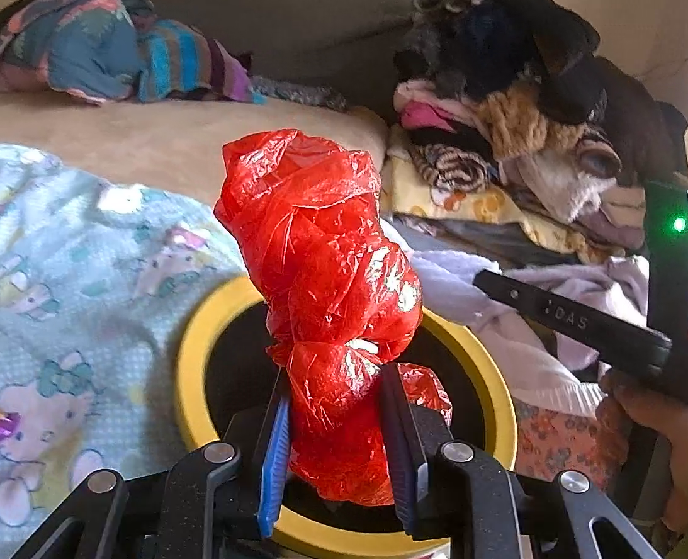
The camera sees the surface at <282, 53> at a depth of 1390 mm.
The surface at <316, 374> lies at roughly 105 mm from the camera.
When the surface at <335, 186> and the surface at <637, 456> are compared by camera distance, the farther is the surface at <637, 456>.
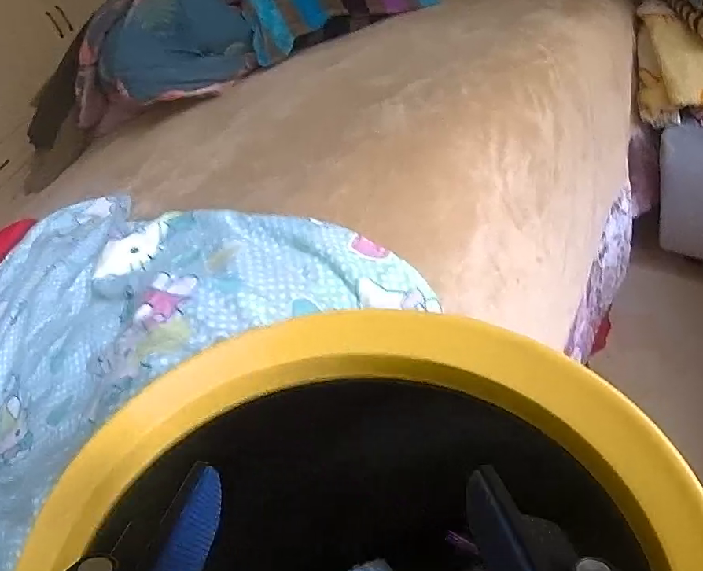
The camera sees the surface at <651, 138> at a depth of 647 mm.
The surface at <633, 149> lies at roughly 655 mm from the camera.
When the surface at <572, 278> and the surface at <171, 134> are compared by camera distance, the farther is the surface at <171, 134>.
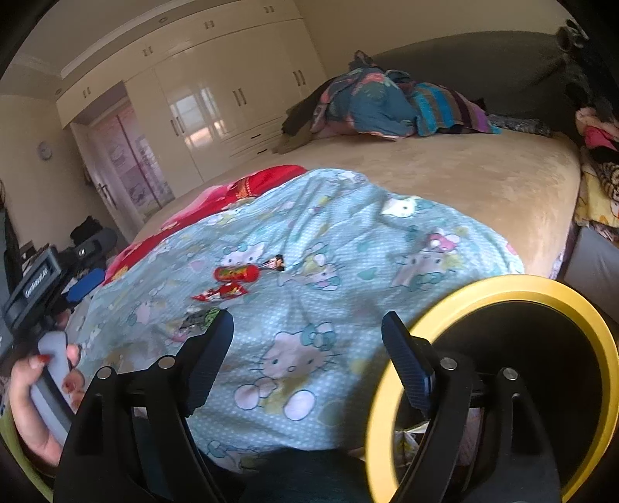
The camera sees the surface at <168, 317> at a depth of 359 mm.
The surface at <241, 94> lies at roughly 2258 mm from the camera.
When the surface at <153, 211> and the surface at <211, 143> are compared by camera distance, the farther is the surface at <153, 211>.
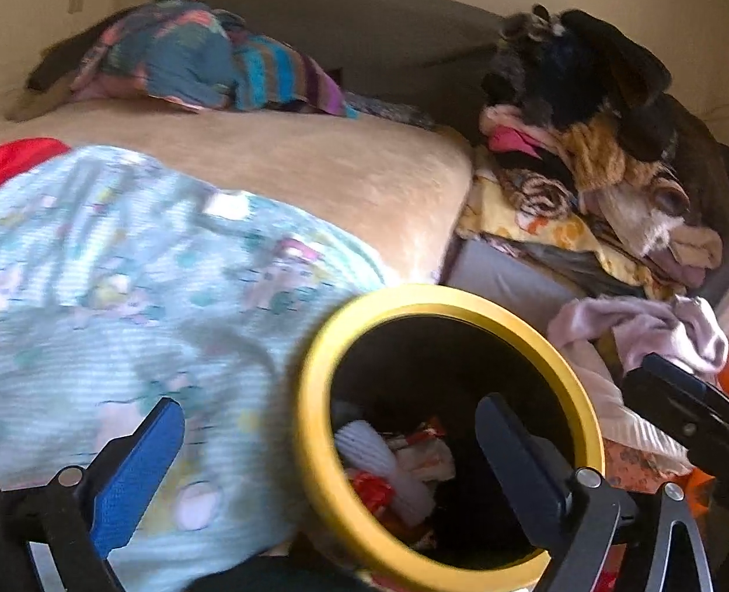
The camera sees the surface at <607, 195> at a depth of 781 mm.
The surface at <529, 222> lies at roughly 908 mm from the camera.
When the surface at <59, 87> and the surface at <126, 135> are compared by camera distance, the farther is the surface at <59, 87>.
